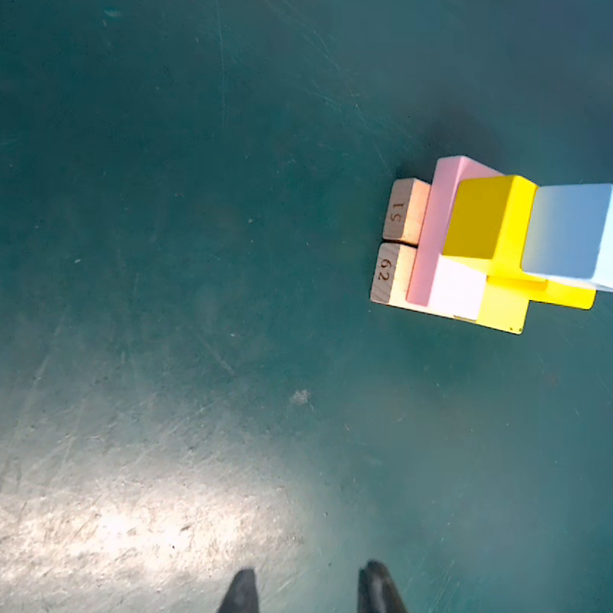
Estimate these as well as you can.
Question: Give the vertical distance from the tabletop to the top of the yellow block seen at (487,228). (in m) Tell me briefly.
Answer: Its top is 0.058 m up.

